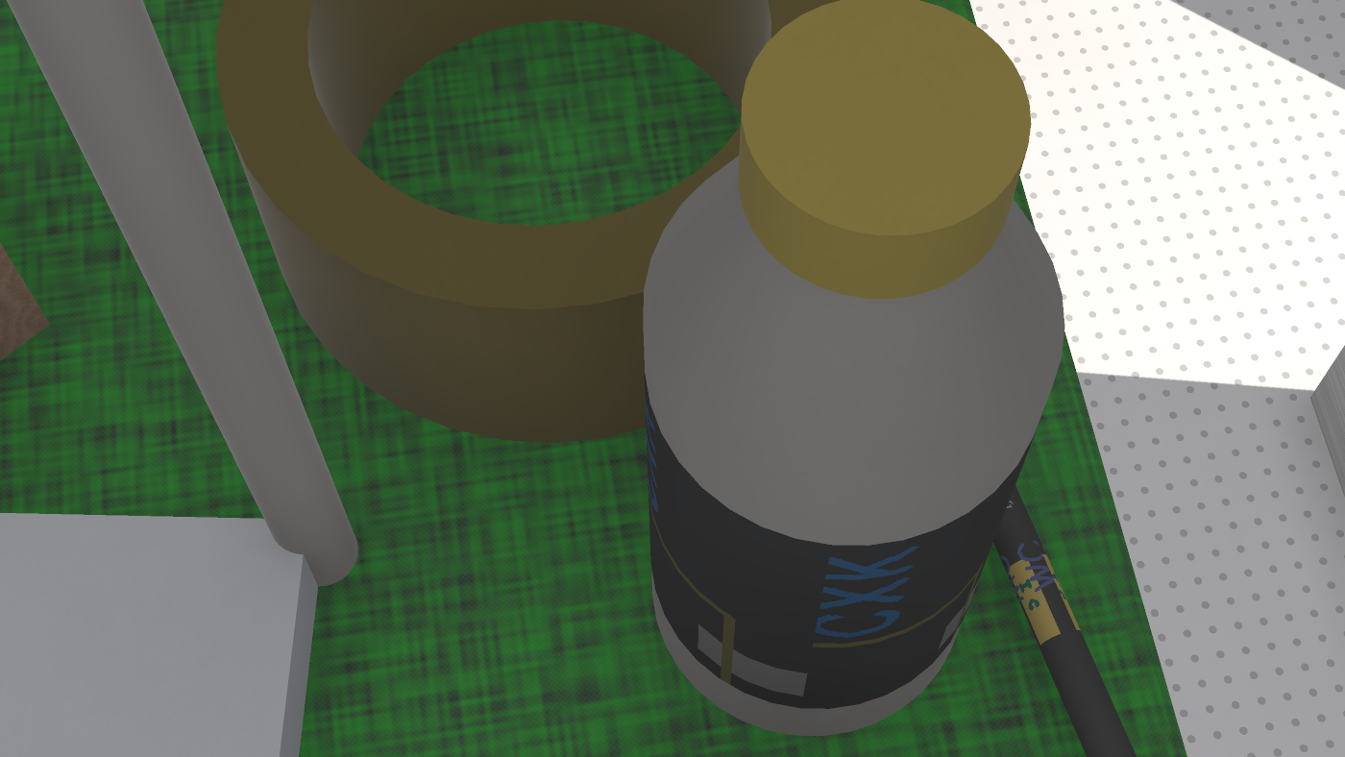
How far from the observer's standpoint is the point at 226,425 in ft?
0.883

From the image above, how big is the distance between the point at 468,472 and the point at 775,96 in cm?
14.7

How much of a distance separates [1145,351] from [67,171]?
2.830 feet

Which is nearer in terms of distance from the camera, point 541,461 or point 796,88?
point 796,88

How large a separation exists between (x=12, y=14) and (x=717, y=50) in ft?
0.455

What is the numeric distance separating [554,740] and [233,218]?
116mm

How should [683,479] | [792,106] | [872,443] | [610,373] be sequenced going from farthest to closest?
[610,373]
[683,479]
[872,443]
[792,106]

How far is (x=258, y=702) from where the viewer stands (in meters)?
0.300

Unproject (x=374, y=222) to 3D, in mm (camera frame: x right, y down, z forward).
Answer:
(-46, -24, 300)

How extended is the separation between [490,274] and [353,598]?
6.5 cm

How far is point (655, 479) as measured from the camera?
26.5cm

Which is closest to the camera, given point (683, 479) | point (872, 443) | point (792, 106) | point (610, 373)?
point (792, 106)

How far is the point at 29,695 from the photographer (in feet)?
0.986

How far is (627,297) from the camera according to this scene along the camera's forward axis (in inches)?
11.57

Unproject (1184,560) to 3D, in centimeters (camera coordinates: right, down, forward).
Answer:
(28.4, 10.1, 107.1)

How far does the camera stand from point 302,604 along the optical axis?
31.1 cm

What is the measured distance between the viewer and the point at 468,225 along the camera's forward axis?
299 mm

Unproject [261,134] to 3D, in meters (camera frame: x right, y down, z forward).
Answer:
(-0.065, -0.039, 0.307)

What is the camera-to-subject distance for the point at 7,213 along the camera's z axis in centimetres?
35.7

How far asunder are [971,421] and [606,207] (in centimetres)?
14.7

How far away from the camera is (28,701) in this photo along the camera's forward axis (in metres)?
0.300

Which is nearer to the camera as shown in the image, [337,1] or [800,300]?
[800,300]
